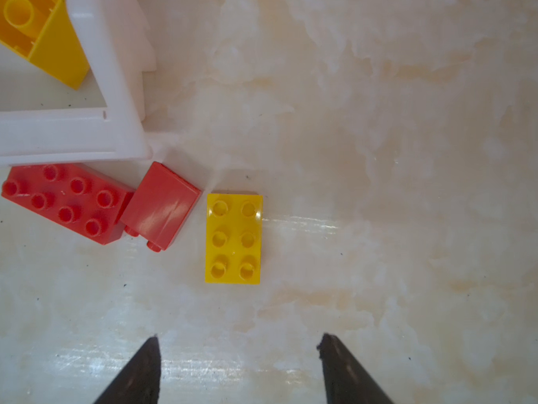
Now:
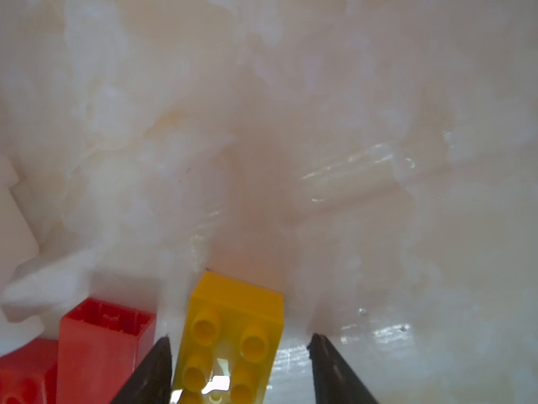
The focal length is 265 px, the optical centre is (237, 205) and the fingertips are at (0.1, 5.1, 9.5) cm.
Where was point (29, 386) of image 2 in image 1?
[115, 194]
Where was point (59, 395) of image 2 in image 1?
[126, 212]
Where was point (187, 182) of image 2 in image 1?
[256, 121]
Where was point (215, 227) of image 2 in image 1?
[263, 154]
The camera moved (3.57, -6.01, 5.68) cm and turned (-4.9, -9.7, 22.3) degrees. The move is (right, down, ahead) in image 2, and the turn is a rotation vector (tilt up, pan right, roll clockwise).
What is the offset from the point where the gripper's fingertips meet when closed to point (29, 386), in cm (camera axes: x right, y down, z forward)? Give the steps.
In image 1: (115, 194)
Lens distortion: small
With the camera's turn undone = (115, 194) rotated by (4.9, 9.7, -22.3) degrees = (165, 209)
Parallax in y = 209 − 386 = -177 px
Pixels from centre = 209 − 205 = 4 px
Depth = (focal length × move down − pixels from centre × move ahead) ÷ parallax = (265 × (-6.01) − 4 × 5.68) ÷ (-177) = (-1592.65 − 22.72) ÷ (-177) = -1615.37 ÷ (-177) = 9.1 cm
Right of the camera ≈ -7.2 cm
Down from the camera ≈ 5.8 cm
Offset = (right, down, depth) − fingertips = (-7.2, 5.8, 9.1) − (0.1, 5.1, 9.5) = (-7.3, 0.7, -0.4) cm
Would the fingertips close on that exact spot? no
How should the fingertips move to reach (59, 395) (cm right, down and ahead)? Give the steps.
In image 1: (126, 212)
Lens distortion: small
With the camera's turn undone = (126, 212) rotated by (4.9, 9.7, -22.3) degrees = (181, 221)
Parallax in y = 221 − 395 = -174 px
Pixels from centre = 221 − 205 = 16 px
Depth = (focal length × move down − pixels from centre × move ahead) ÷ parallax = (265 × (-6.01) − 16 × 5.68) ÷ (-174) = (-1592.65 − 90.88) ÷ (-174) = -1683.53 ÷ (-174) = 9.7 cm
Right of the camera ≈ -6.5 cm
Down from the camera ≈ 6.5 cm
Offset = (right, down, depth) − fingertips = (-6.5, 6.5, 9.7) − (0.1, 5.1, 9.5) = (-6.6, 1.4, 0.2) cm
Would the fingertips close on that exact spot? no
